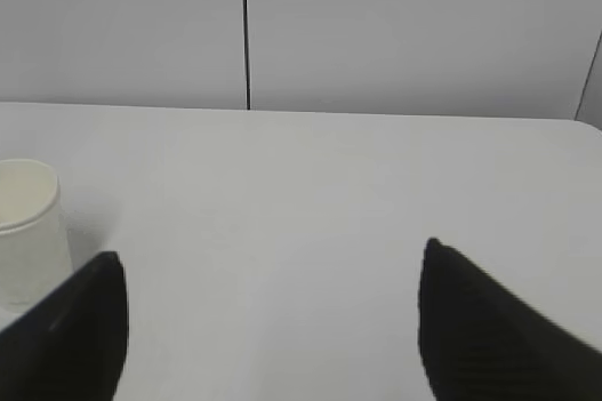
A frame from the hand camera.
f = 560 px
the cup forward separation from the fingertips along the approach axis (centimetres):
19.6
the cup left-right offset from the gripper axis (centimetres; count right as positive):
-15.4
